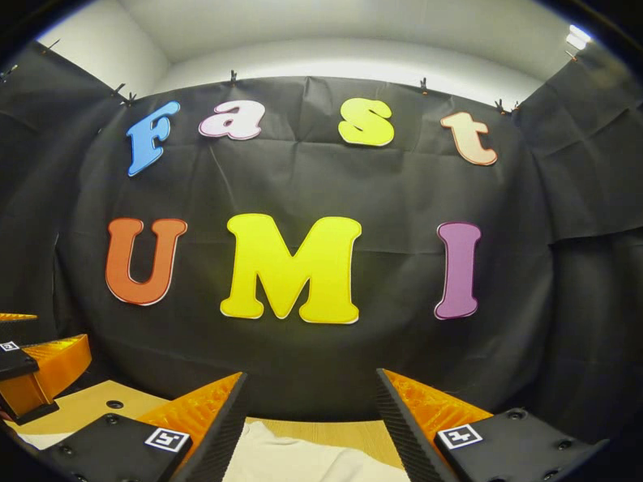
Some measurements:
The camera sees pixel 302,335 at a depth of 0.612 m.
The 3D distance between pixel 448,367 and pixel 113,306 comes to 1.051 m.
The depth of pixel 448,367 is 0.600 m.
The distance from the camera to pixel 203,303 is 0.629 m.
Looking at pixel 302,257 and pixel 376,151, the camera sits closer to pixel 302,257.
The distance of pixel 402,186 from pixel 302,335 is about 0.552 m.
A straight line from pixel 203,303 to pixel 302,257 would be 0.305 m long.
